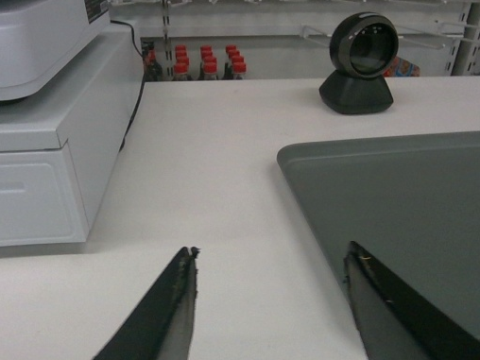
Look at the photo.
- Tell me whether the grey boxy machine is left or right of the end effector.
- Left
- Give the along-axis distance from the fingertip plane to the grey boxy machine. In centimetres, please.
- Around 17.3 centimeters
